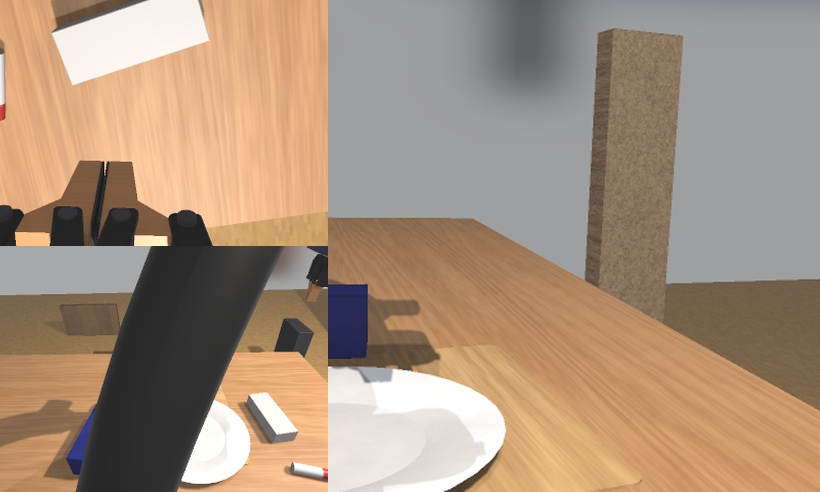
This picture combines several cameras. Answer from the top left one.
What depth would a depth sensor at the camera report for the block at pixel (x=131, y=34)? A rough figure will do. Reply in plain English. The distance between the lens and the block at pixel (x=131, y=34) is 38 centimeters.
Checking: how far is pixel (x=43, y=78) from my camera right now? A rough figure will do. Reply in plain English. The photo places pixel (x=43, y=78) at a depth of 42 centimeters.
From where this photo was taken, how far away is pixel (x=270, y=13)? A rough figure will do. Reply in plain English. The camera depth at pixel (x=270, y=13) is 41 centimeters.
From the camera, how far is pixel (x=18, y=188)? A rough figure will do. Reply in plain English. Measured from the camera, pixel (x=18, y=188) is 46 centimeters away.
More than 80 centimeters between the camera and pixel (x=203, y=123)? no
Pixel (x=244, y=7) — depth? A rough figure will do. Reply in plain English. The distance from the camera to pixel (x=244, y=7) is 41 centimeters.
